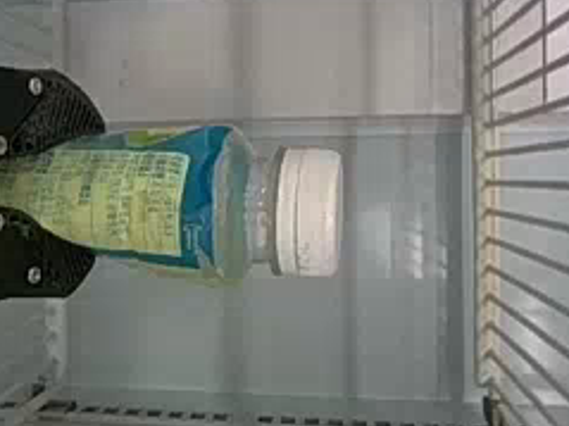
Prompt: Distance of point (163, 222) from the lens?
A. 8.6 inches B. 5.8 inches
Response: B

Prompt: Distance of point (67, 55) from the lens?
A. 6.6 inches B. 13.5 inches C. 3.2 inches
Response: B

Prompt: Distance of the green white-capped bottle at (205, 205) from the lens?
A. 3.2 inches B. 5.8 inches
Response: B

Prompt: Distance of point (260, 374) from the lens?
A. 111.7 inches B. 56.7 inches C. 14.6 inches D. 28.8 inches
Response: C

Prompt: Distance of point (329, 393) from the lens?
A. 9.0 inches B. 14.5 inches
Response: B

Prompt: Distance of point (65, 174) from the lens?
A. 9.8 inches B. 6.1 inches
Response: B

